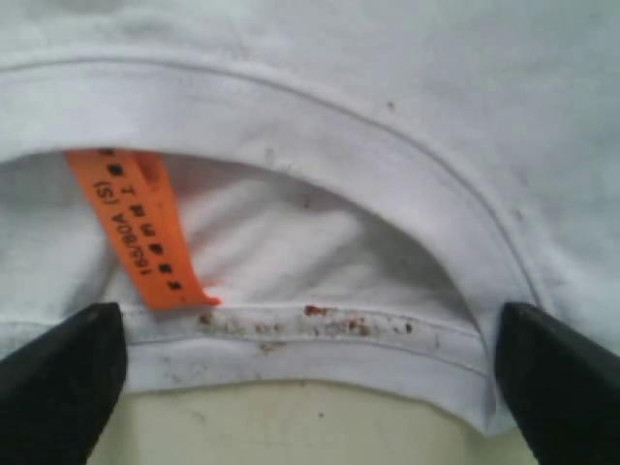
Question: What's the depth to the orange neck tag at [140, 228] in cm? Digits only.
Answer: 10.4

Question: Tell me the distance from the viewpoint to the point at [323, 154]. Measure in cm. Digits only.
Answer: 10.3

Question: What distance separates the point at [406, 183] from the orange neck tag at [140, 228] in cm? Digits only.
Answer: 5.9

